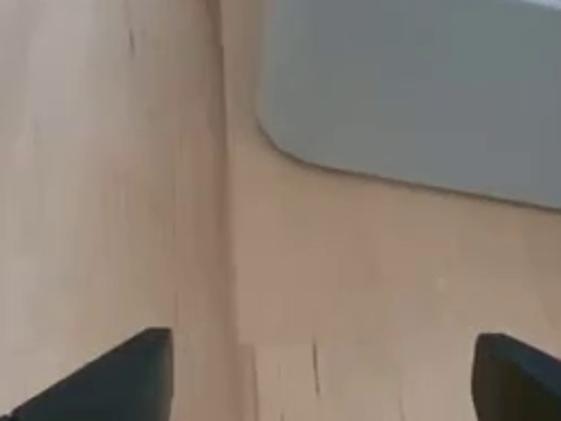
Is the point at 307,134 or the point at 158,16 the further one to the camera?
the point at 158,16

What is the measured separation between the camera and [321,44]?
182 millimetres

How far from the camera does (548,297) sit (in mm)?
217

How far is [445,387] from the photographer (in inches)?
7.68

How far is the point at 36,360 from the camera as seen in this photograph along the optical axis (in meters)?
0.181

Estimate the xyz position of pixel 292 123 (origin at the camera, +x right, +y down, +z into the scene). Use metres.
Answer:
(0.003, -0.026, 0.214)

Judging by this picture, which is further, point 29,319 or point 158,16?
point 158,16

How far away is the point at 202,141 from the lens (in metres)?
0.228

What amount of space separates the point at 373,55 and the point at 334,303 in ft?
0.229

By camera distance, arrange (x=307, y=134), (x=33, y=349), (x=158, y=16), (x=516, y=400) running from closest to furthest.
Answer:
(x=516, y=400) < (x=33, y=349) < (x=307, y=134) < (x=158, y=16)

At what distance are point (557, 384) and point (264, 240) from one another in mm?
134

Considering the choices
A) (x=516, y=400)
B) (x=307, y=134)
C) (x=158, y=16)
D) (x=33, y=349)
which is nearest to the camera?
(x=516, y=400)

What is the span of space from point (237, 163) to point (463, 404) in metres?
0.098

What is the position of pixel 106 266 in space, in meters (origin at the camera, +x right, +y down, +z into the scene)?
(-0.049, 0.016, 0.199)

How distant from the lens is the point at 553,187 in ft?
0.726

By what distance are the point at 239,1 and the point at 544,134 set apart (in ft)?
0.412

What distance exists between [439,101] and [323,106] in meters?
0.032

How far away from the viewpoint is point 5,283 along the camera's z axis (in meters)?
0.191

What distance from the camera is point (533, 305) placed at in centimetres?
21.4

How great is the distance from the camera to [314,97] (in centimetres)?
20.0

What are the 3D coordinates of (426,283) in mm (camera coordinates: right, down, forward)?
(43, 22, 212)

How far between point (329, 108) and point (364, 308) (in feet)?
0.189

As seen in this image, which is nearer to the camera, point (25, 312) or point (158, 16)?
point (25, 312)
